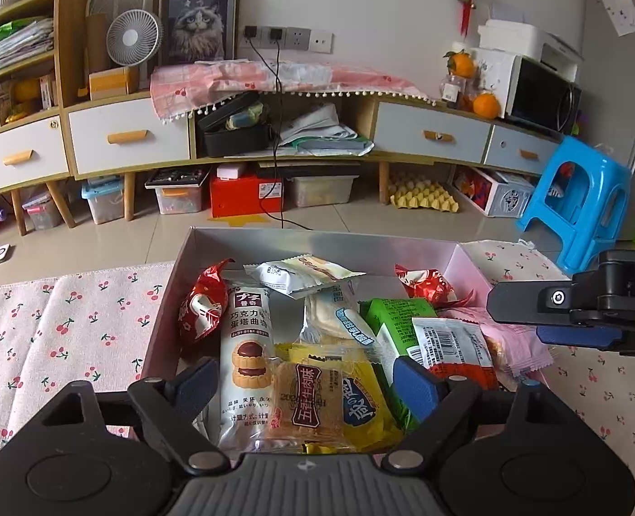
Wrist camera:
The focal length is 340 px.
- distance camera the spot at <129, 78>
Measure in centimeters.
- I'd say 71.8 cm.
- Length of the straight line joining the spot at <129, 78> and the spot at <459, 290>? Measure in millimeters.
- That's roughly 926 mm.
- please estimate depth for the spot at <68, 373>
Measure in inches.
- Close to 7.2 in.
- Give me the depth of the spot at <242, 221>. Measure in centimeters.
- Approximately 99.4 cm.
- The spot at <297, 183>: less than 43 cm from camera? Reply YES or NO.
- NO
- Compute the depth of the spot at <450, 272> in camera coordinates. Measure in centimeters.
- 31.3 cm from the camera.
